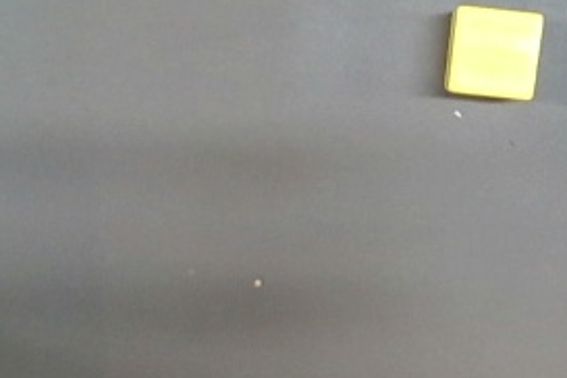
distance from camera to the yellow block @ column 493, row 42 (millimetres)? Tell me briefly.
From the viewpoint of this photo, the yellow block @ column 493, row 42 is 462 millimetres away.
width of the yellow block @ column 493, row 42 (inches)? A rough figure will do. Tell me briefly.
The width across the yellow block @ column 493, row 42 works out to 2 inches.
